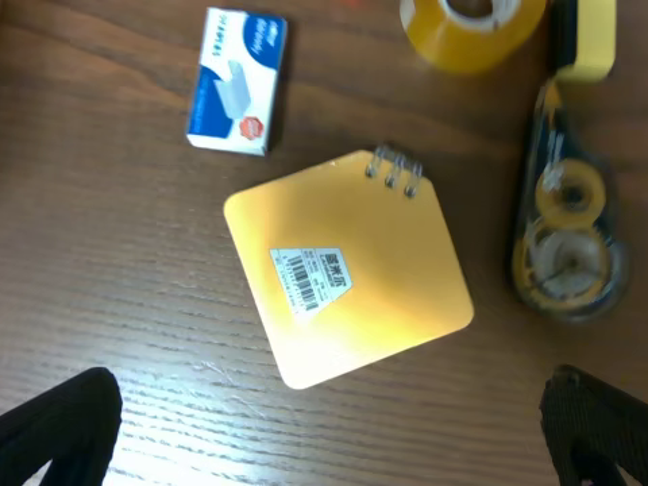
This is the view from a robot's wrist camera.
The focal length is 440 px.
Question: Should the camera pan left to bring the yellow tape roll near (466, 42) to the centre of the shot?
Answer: no

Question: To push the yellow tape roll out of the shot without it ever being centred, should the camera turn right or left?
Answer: left

